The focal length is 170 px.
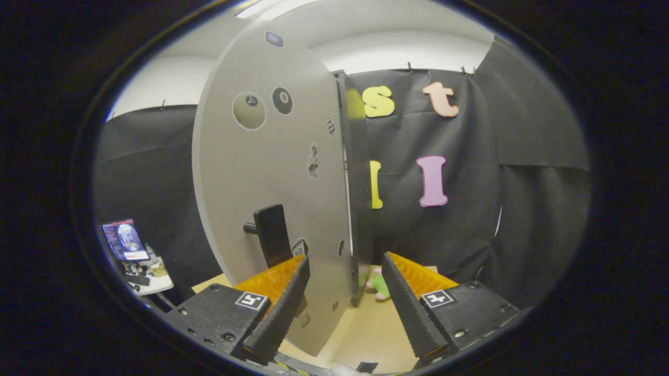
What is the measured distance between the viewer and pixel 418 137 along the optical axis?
77.8cm

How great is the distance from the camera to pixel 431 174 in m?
0.781

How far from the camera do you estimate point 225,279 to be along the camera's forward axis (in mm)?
696

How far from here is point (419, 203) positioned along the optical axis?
0.824 meters

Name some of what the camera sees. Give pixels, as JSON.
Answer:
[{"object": "dark handle", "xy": [270, 233]}, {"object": "tan floor", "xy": [366, 329]}, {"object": "small white table", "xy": [161, 283]}, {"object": "grey shoe cabinet door", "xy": [271, 172]}, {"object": "screen", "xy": [124, 240]}]

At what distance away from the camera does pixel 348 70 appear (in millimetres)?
854

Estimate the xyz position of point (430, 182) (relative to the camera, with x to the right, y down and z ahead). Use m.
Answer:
(0.476, -0.047, 0.790)

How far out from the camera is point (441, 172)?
2.485 feet

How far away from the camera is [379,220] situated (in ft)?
3.009

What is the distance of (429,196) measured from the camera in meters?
0.800
